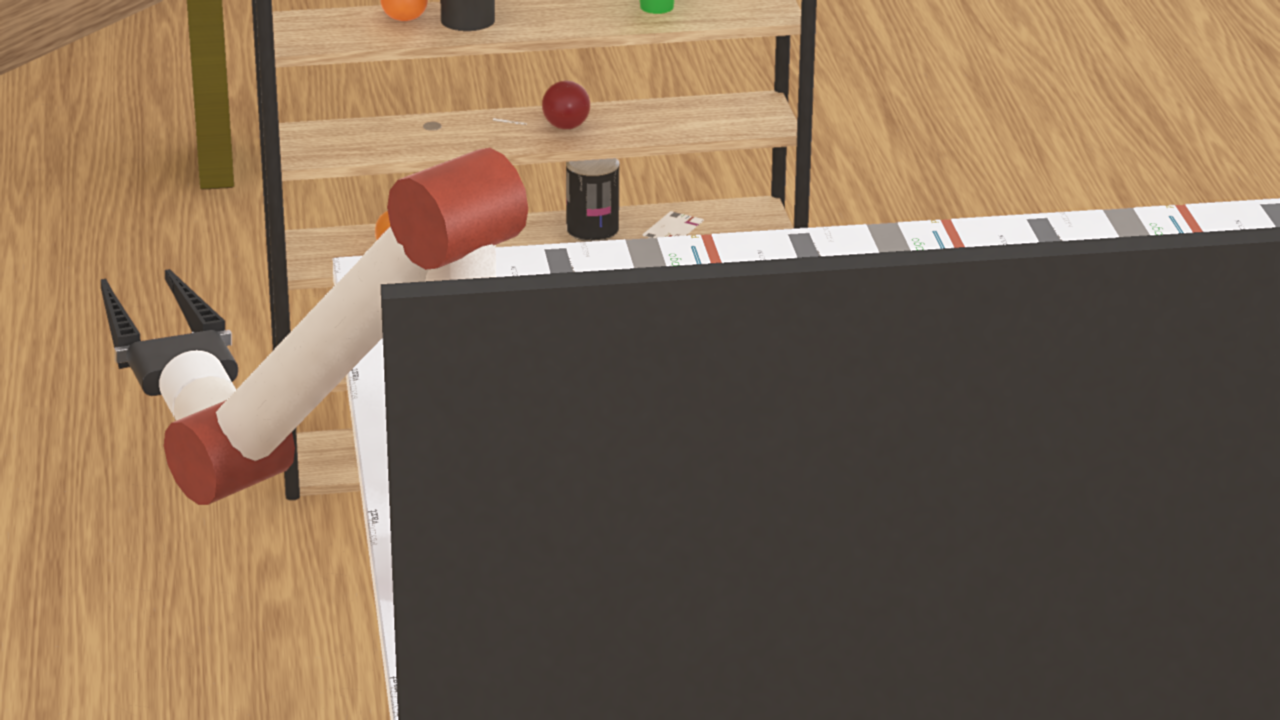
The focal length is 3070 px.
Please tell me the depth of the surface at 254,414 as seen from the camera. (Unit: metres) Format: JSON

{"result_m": 2.52}

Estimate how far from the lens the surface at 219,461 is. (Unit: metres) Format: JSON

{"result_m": 2.53}

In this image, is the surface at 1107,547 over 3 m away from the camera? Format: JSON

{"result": false}

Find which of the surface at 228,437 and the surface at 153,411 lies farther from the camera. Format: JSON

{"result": "surface at 153,411"}

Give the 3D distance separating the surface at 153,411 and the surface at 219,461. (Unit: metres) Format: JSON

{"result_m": 2.05}

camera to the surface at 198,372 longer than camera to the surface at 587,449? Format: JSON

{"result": true}

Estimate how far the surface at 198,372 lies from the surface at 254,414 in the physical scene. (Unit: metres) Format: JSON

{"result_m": 0.13}

